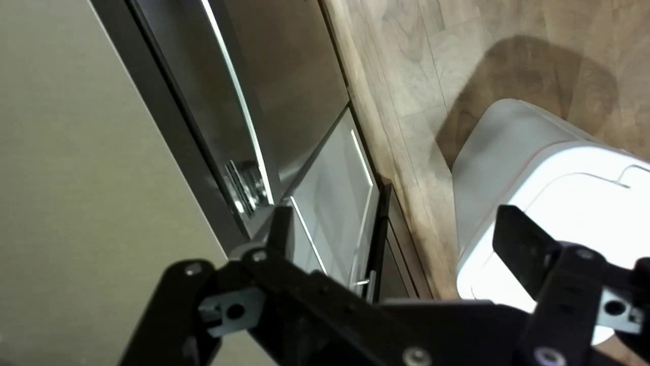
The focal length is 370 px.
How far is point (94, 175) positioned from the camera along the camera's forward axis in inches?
14.22

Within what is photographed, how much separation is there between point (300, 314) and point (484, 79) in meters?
1.18

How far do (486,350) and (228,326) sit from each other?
7.3cm

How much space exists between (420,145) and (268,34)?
2.369 ft

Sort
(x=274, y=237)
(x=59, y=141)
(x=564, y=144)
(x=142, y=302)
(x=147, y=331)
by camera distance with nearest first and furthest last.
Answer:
(x=147, y=331), (x=274, y=237), (x=59, y=141), (x=142, y=302), (x=564, y=144)

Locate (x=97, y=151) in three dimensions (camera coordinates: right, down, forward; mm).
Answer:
(-215, -30, 349)

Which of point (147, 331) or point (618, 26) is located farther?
point (618, 26)

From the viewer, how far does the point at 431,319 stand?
0.09 m

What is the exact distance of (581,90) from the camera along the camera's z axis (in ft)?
3.55

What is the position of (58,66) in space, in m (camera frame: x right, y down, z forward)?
(-0.229, -0.100, 0.318)

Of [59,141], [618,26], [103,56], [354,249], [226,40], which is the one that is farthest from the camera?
[618,26]

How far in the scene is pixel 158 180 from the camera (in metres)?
0.36

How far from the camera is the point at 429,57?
111.7 cm

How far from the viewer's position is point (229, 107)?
1.453 ft

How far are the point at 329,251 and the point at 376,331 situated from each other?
1.962ft

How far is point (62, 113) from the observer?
1.104 feet

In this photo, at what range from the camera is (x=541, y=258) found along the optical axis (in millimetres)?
127

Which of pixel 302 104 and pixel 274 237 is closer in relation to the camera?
pixel 274 237

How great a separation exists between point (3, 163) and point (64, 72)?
129mm

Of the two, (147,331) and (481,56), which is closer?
(147,331)

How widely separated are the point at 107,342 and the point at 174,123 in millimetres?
312

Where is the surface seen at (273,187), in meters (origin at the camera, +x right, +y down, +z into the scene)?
(-0.068, 0.005, 0.473)

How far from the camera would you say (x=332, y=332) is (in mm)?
80
